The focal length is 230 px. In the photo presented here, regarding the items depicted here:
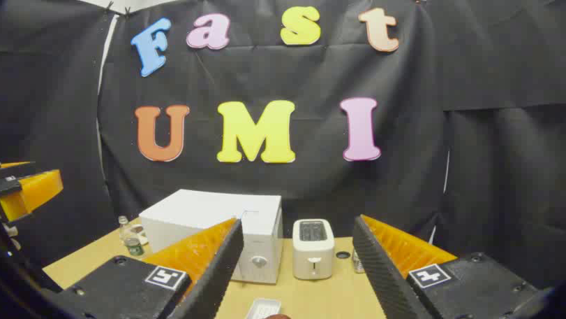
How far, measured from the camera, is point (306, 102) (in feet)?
3.184

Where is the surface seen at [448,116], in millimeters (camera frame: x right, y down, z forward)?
(805, -210, 844)

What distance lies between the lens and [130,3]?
2.877ft

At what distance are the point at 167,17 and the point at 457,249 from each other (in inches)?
81.39

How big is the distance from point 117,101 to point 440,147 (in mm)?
1769

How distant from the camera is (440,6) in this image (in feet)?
2.108

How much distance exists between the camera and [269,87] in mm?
977

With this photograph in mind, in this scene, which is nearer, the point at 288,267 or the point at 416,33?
the point at 288,267

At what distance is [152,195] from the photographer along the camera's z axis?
1065mm

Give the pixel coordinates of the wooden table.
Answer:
(329, 310)

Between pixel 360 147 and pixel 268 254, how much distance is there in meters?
0.650

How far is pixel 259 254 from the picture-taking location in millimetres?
558

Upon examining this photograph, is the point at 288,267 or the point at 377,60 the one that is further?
the point at 377,60

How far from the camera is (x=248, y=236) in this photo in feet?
1.781

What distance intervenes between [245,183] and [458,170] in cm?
101.3

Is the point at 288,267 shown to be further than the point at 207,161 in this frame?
No

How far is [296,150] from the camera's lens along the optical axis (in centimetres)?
99.3

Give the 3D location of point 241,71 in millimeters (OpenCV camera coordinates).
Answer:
(-200, -470, 966)

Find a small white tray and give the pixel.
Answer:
(259, 312)
